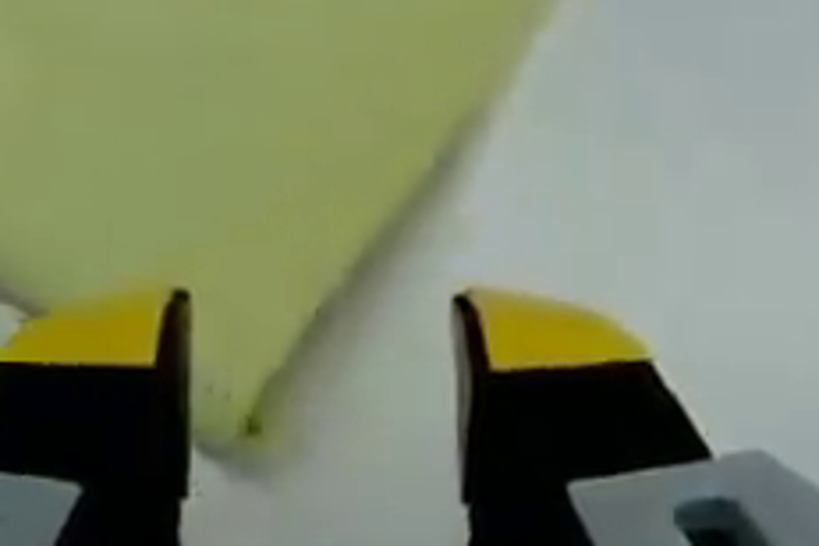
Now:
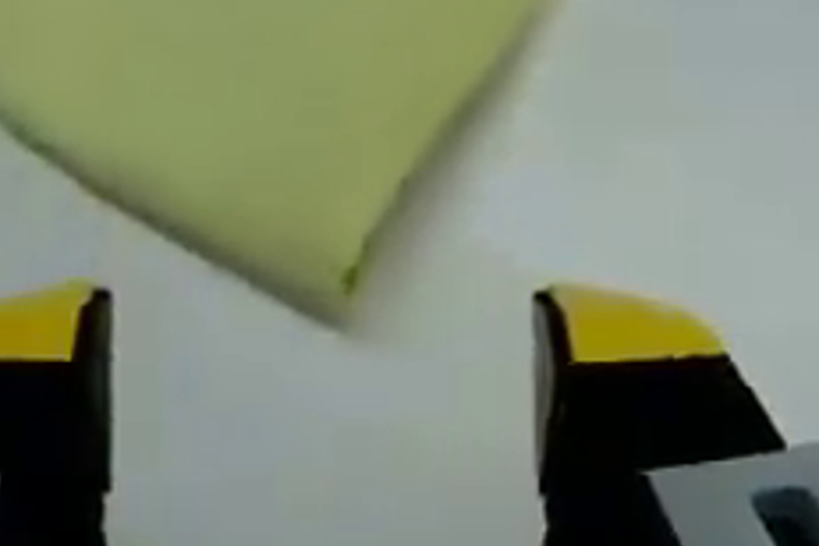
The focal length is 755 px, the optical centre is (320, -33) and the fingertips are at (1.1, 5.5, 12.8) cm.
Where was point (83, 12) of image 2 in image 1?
out of view
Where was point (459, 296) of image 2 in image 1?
[413, 392]
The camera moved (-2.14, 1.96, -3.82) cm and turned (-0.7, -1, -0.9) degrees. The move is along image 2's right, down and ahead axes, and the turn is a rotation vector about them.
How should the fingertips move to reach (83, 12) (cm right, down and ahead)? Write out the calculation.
Match in image 1: out of view, so can't triangulate
Depth ≈ 33.6 cm
Right of the camera ≈ -10.9 cm
Down from the camera ≈ 2.1 cm
Offset = (right, down, depth) − fingertips = (-10.9, 2.1, 33.6) − (1.1, 5.5, 12.8) = (-12.0, -3.4, 20.8) cm
Would closing now pinch that exact spot? no
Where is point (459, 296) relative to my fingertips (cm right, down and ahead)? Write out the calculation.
Match in image 1: (413, 392)
Lens distortion: too large to triangulate
Depth ≈ 19.3 cm
Right of the camera ≈ 3.8 cm
Down from the camera ≈ 9.1 cm
Offset = (right, down, depth) − fingertips = (3.8, 9.1, 19.3) − (1.1, 5.5, 12.8) = (2.7, 3.6, 6.5) cm
Would closing now pinch that exact spot? no
